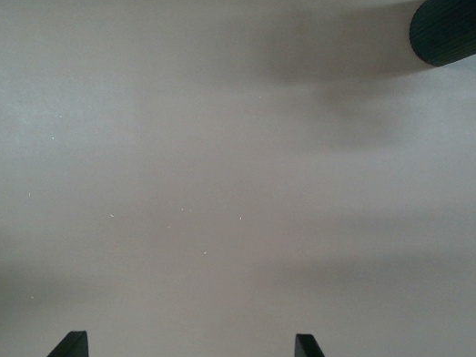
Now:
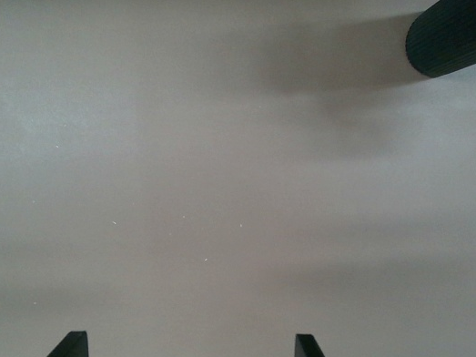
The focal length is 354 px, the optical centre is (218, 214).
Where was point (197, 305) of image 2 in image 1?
[197, 299]
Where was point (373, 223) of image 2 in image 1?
[375, 216]
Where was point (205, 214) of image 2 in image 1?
[204, 207]
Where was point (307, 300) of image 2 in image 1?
[307, 294]
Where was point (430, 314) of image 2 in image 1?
[432, 308]
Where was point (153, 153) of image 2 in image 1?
[151, 144]
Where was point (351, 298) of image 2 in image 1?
[352, 291]
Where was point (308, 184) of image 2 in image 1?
[309, 176]
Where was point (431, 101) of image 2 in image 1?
[435, 91]
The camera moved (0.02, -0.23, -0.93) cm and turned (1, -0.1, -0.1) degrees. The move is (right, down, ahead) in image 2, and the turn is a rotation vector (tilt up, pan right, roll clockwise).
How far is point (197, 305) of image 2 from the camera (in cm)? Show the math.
Same point in image 1: (197, 299)
Lens distortion: small
Corrected for the turn = (197, 299) rotated by (-1, 0.1, 0.1) degrees = (197, 306)
Shift in y = 306 - 305 = 1 px, too small to triangulate
Depth by eye ~ 58.1 cm
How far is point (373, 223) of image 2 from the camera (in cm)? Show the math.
Same point in image 1: (375, 216)
Lens distortion: small
Corrected for the turn = (375, 216) rotated by (-1, 0.1, 0.1) degrees = (376, 222)
Shift in x = 376 - 373 = 3 px, too small to triangulate
Depth by eye ~ 55.7 cm
